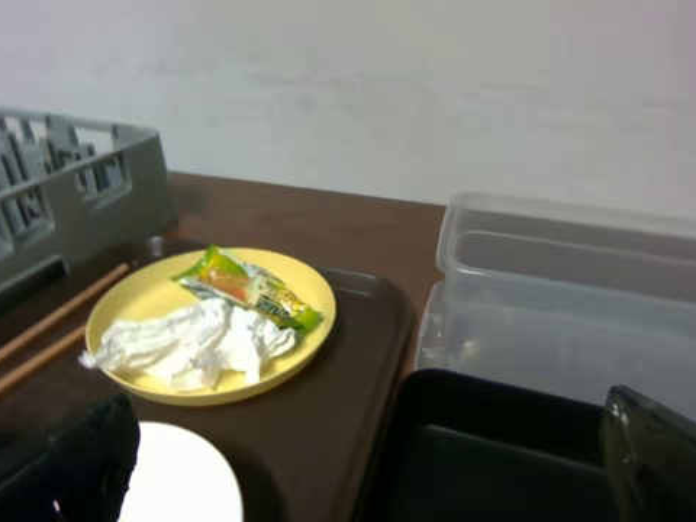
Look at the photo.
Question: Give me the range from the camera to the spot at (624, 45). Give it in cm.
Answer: Around 47.8 centimetres.

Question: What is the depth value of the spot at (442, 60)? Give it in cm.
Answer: It's roughly 52.9 centimetres from the lens.

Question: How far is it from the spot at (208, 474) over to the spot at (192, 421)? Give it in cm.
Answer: My estimate is 8.1 centimetres.

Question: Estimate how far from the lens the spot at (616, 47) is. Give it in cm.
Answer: Roughly 48.0 centimetres from the viewpoint.

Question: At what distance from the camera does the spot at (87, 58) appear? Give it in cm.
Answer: About 64.0 centimetres from the camera.

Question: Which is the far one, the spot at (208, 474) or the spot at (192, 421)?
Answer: It's the spot at (192, 421).

